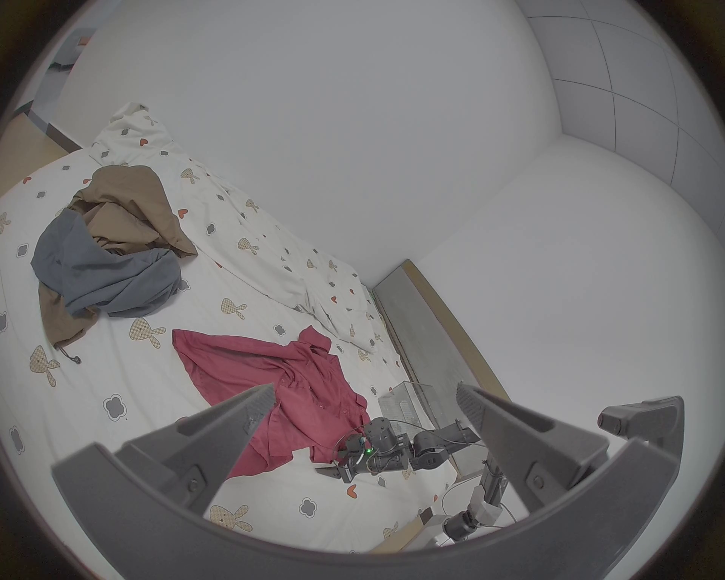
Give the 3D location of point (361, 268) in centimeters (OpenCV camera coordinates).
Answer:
(-0.2, -17.6, 151.0)

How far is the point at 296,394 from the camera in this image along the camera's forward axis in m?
0.457

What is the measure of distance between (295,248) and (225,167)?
0.580 m

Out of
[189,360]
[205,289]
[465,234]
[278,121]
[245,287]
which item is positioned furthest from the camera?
[465,234]

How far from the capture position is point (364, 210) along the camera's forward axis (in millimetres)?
1194

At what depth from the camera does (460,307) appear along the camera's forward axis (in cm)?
126.7

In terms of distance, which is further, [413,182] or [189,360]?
[413,182]

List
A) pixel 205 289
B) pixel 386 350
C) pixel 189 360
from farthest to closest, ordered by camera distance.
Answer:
pixel 386 350 → pixel 205 289 → pixel 189 360

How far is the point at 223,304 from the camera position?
51.0 cm

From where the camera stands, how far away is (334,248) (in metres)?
1.302

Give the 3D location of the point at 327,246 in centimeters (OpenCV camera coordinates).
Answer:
(-22.7, -29.6, 127.6)

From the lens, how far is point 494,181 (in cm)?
128.7

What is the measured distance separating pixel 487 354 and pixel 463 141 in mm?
1375

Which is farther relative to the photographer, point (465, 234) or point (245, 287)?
point (465, 234)

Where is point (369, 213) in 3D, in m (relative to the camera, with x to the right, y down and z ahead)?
(0.050, -0.499, 1.219)

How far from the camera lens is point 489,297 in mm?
1157

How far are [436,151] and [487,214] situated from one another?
28.40 inches

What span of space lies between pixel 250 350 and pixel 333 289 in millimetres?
656

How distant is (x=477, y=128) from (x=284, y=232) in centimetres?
143.3

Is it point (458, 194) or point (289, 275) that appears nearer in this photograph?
point (289, 275)

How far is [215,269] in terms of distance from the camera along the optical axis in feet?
1.843

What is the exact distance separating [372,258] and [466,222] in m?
0.883

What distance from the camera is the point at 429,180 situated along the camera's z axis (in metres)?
1.165
